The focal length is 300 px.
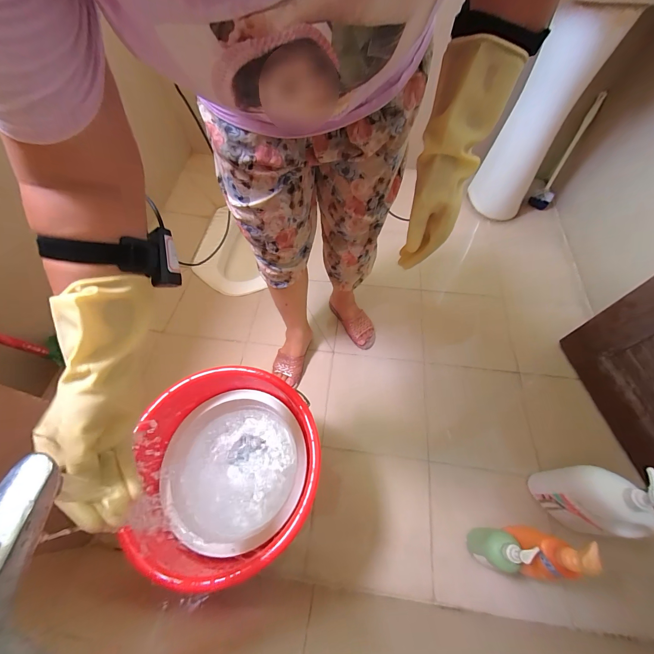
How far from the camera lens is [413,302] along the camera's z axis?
111.0 centimetres

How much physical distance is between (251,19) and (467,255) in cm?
132.7

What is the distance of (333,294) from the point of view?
1048mm

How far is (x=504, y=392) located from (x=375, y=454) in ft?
1.474

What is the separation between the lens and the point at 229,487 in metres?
0.644

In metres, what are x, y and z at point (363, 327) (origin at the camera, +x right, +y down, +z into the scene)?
(0.122, 0.001, 1.001)

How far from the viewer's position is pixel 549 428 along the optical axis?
3.314 feet

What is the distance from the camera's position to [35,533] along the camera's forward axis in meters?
0.224

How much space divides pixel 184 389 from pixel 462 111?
630 mm

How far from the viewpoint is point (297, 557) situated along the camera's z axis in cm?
72.5

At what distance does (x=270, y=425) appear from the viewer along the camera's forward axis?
70.0 centimetres

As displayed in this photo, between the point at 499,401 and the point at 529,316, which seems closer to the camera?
the point at 499,401

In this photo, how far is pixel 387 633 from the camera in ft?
2.099

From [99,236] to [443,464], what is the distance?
898 millimetres

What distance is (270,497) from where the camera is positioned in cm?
63.1

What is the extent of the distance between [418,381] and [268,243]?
2.062 feet

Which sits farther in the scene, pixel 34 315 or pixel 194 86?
pixel 34 315

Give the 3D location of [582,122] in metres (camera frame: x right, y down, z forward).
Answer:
(0.978, -0.783, 1.135)

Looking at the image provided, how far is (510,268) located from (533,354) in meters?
0.414

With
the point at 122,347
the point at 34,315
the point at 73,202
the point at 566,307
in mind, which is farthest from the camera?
the point at 566,307

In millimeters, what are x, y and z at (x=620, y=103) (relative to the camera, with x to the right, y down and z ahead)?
(1002, -760, 1010)

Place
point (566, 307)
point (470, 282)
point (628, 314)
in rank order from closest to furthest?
point (628, 314) < point (566, 307) < point (470, 282)
